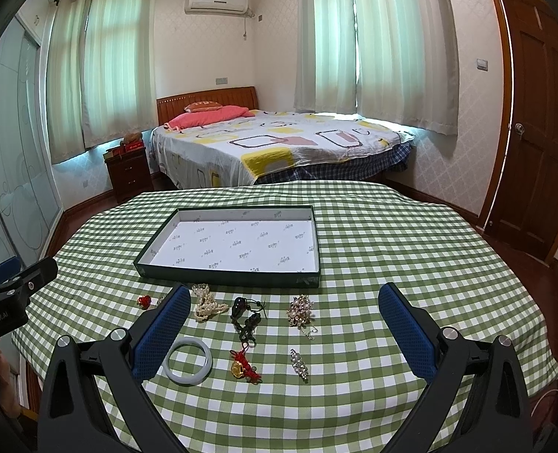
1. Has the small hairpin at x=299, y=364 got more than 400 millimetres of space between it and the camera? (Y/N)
N
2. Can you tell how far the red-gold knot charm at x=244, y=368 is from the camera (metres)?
0.230 metres
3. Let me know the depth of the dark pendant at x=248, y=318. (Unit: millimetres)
294 millimetres
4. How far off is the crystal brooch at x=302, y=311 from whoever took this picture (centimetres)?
29.3 centimetres
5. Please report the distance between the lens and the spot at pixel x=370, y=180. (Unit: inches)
53.1 inches
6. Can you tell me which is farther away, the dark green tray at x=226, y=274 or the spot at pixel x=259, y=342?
the dark green tray at x=226, y=274
